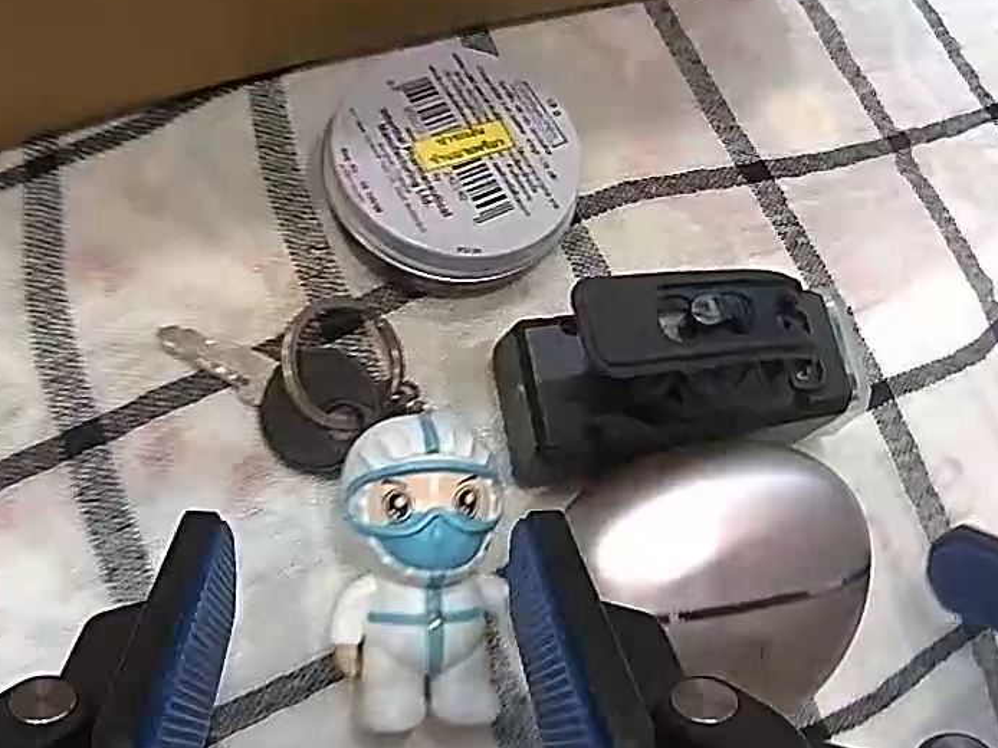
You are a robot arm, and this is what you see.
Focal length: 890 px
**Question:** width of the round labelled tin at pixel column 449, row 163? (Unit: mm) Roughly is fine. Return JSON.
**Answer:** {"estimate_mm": 48}

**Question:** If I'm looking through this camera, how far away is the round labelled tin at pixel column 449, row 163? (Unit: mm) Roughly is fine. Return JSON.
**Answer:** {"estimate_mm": 162}

